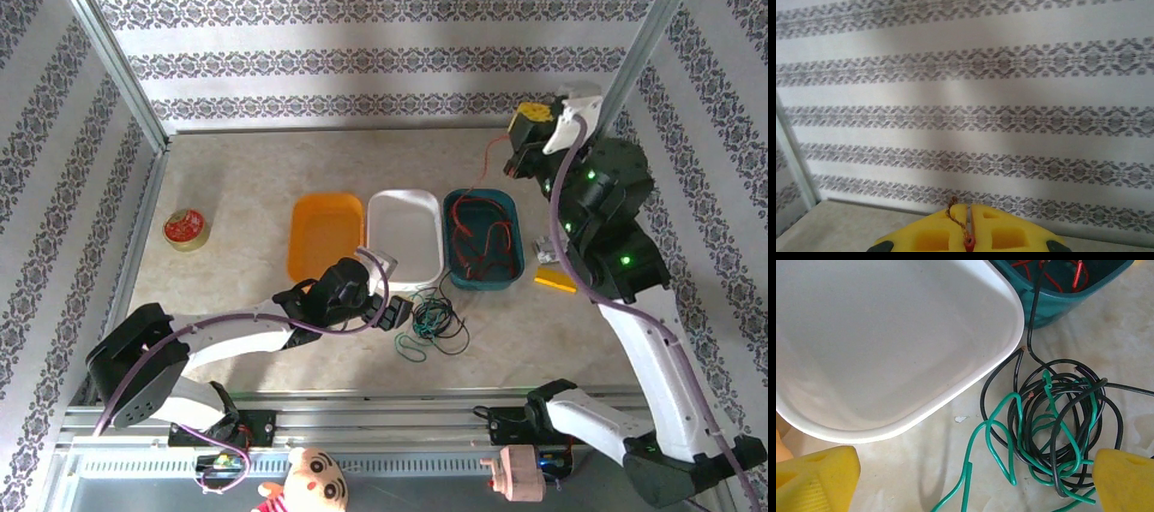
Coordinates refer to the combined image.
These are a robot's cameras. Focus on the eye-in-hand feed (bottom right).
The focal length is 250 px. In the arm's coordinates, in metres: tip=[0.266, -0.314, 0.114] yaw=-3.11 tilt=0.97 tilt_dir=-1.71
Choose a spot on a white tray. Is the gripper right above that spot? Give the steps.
White tray: pixel (889, 311)
Spot straight below the gripper: (942, 480)
Error right in the picture ≈ -0.059 m
Error up in the picture ≈ 0.140 m
Picture right, in the arm's axes = (cos(yaw), sin(yaw)) = (cos(-3.11), sin(-3.11)) = (-1.000, -0.032)
Picture up, in the arm's axes = (-sin(yaw), cos(yaw)) = (0.032, -1.000)
Move = error right × picture right + error up × picture up = -0.059 × (-1.000, -0.032) + 0.140 × (0.032, -1.000) = (0.063, -0.138) m
New position = tip + move = (0.266, -0.314) + (0.063, -0.138) = (0.329, -0.452) m
Distance to move = √(0.063² + (-0.138)²) = 0.152 m
Lined up (within 0.02 m)? 0.152 ≥ 0.02, so no
